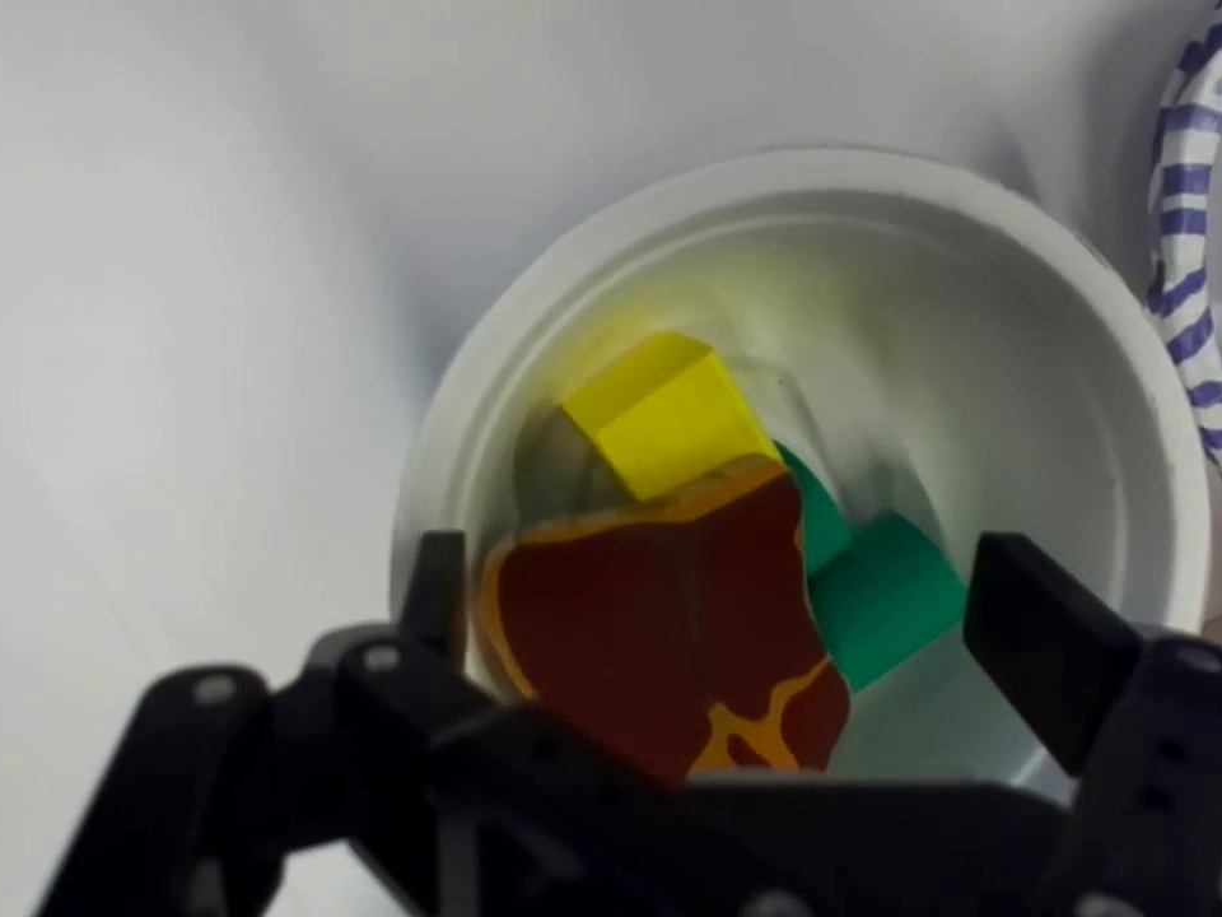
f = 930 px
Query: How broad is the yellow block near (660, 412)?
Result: 3.0 centimetres
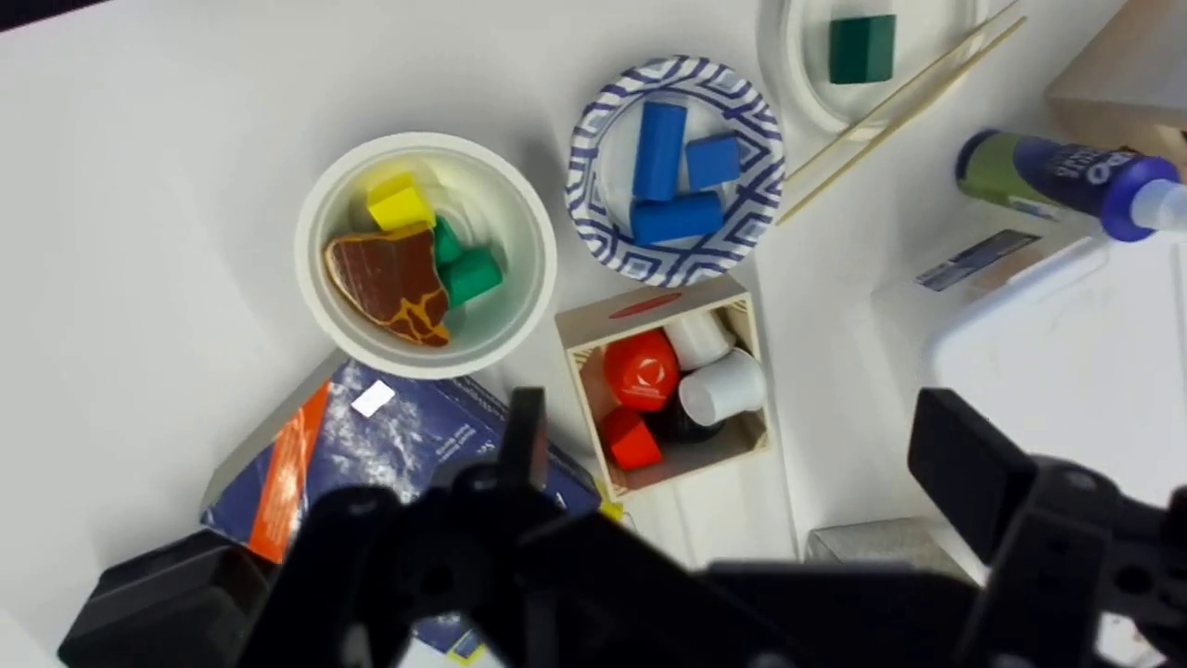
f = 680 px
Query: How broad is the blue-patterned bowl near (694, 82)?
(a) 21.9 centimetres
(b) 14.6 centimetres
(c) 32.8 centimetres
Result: b
